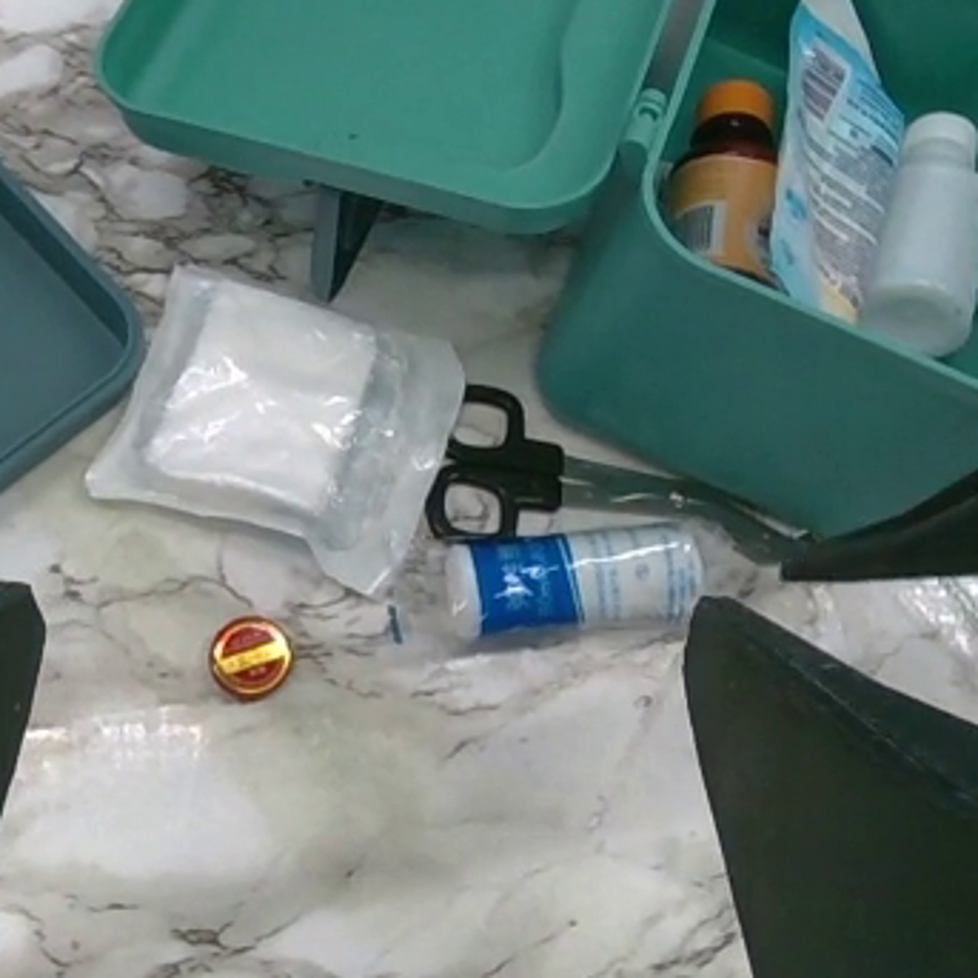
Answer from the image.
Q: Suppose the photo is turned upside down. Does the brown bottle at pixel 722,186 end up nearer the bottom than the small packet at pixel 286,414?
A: Yes
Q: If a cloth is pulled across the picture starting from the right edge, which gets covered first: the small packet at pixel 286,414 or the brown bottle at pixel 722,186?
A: The brown bottle
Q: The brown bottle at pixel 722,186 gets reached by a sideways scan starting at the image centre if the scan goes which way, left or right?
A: Right
